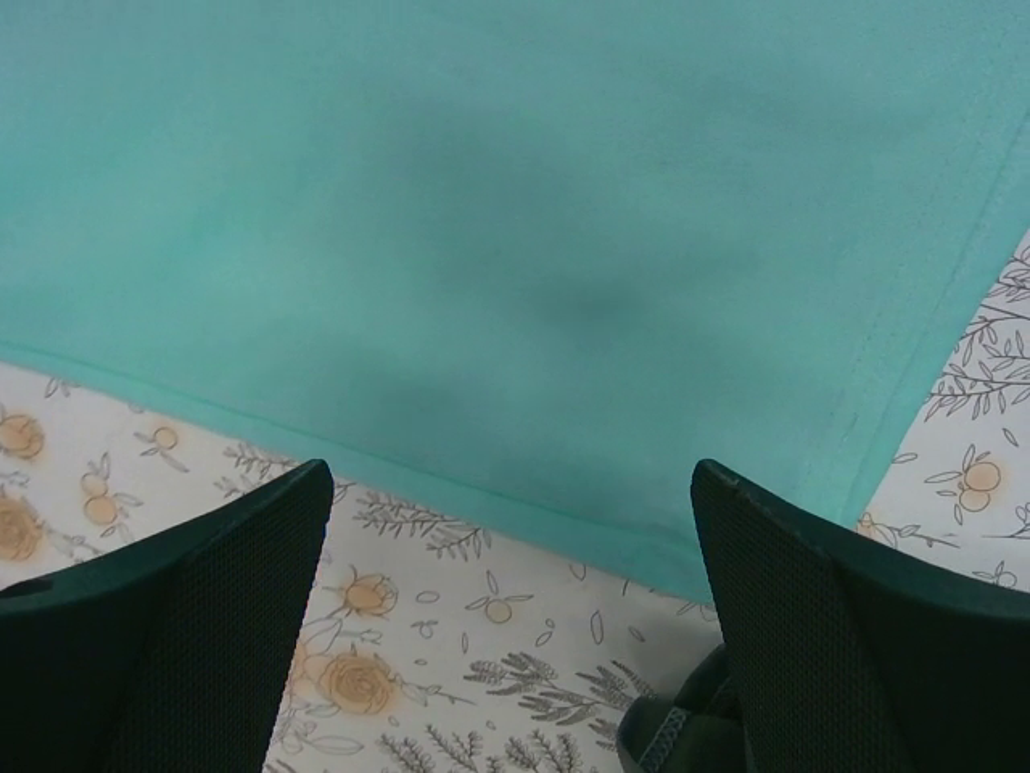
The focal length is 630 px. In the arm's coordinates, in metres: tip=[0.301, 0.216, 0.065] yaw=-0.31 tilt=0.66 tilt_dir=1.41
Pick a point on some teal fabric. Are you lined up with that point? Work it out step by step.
Teal fabric: at (520, 258)
Going straight down, the gripper lands at: (532, 415)
Offset right in the picture ≈ -0.004 m
Offset up in the picture ≈ 0.049 m
Picture right, in the arm's axes = (cos(yaw), sin(yaw)) = (cos(-0.31), sin(-0.31)) = (0.952, -0.305)
Picture up, in the arm's axes = (-sin(yaw), cos(yaw)) = (0.305, 0.952)
Move = offset right · picture right + offset up · picture up = -0.004 · (0.952, -0.305) + 0.049 · (0.305, 0.952) = (0.011, 0.048) m
Target = tip + move = (0.301, 0.216) + (0.011, 0.048) = (0.312, 0.264) m
Distance to move = √(0.011² + 0.048²) = 0.049 m
Lined up (within 0.02 m)? 0.049 ≥ 0.02, so no
